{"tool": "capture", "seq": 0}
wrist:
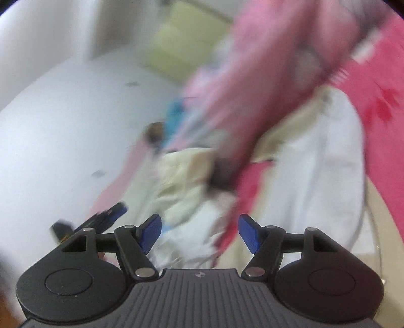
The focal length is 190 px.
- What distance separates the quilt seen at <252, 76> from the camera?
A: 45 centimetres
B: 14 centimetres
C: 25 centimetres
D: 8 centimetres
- A
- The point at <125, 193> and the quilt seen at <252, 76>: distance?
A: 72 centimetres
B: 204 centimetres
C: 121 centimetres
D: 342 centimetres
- C
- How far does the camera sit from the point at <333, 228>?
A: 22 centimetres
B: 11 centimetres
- A
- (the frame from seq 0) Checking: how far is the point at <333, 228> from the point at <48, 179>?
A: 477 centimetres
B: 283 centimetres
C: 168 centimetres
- C
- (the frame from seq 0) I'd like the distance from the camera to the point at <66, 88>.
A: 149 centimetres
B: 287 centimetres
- A
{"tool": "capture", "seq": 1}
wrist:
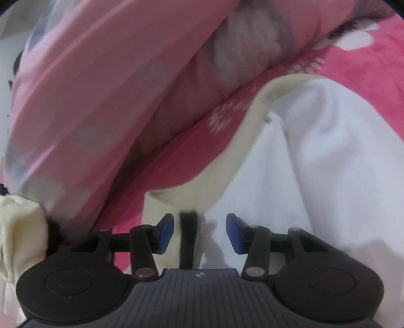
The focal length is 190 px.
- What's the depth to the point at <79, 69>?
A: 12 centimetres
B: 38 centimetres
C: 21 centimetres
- A
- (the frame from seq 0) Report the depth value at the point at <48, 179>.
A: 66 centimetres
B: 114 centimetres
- B
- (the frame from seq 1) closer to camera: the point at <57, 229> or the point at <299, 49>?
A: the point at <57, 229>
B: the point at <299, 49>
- B
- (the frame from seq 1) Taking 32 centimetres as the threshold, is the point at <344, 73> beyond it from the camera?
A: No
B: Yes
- A
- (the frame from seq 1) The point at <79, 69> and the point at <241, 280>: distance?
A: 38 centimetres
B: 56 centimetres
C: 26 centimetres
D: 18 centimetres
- D
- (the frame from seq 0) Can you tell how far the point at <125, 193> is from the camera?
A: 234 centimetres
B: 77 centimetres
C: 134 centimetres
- C
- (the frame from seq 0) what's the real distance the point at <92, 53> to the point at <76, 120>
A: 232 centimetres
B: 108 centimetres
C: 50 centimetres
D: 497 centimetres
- B
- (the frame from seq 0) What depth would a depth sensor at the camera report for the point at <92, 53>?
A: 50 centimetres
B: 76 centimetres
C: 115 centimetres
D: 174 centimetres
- D
